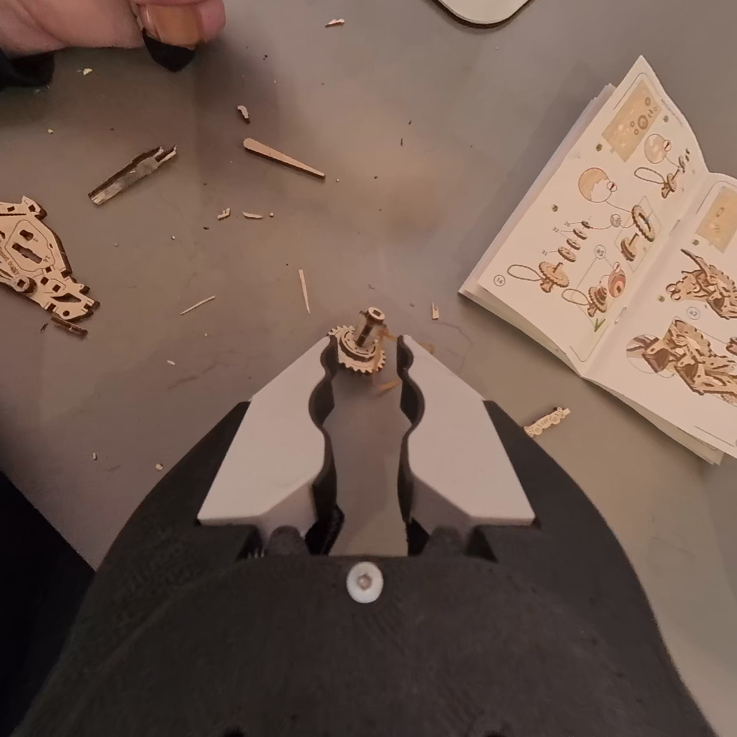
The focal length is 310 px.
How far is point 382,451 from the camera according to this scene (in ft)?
0.572

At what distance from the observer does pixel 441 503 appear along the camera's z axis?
66 millimetres

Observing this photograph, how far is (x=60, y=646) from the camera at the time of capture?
0.535 ft

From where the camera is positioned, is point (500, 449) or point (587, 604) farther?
point (500, 449)

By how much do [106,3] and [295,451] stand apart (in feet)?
0.870

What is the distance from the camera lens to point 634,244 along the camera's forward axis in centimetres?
18.3

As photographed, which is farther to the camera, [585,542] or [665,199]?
[665,199]

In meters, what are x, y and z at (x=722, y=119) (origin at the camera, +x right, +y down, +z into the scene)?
(0.238, -0.167, 0.208)

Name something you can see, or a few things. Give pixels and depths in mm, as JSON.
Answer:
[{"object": "open instruction booklet", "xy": [598, 239], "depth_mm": 177}]

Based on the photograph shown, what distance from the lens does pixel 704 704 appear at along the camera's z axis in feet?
0.538

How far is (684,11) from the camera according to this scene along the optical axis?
8.55 inches

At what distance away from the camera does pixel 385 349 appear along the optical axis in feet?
0.594

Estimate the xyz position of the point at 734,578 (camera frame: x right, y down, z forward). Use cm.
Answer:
(20.4, 11.7, 17.2)

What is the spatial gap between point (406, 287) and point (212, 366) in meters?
0.122

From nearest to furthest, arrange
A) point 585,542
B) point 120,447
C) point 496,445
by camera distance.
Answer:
1. point 585,542
2. point 496,445
3. point 120,447

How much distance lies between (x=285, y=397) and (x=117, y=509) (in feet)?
0.477

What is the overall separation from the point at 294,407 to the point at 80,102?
256 mm

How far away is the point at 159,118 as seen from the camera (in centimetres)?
19.2
